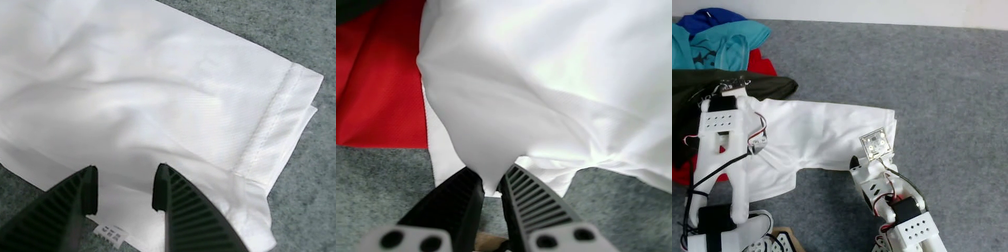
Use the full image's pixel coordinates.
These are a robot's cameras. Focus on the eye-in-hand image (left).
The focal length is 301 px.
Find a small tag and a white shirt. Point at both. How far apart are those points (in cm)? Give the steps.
Small tag: pixel (111, 231), depth ≈ 15.7 cm
White shirt: pixel (117, 79), depth ≈ 19.1 cm
Offset in the image plane ≈ 8.3 cm
Depth offset = 19.1 - 15.7 = 3.4 cm
Straight-line distance = √(offset in the image plane² + depth offset²) = √(8.3² + 3.4²) = 9.0 cm
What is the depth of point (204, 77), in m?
0.20
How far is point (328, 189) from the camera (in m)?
0.17
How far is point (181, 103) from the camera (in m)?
0.19
